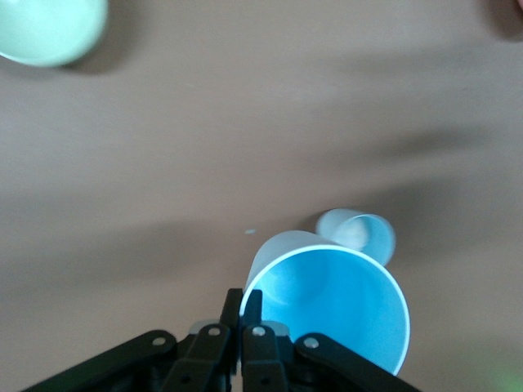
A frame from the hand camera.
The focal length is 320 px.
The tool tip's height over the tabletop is 26.2 cm.
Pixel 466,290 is 0.0 cm above the tabletop.
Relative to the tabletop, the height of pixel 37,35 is 1.6 cm.
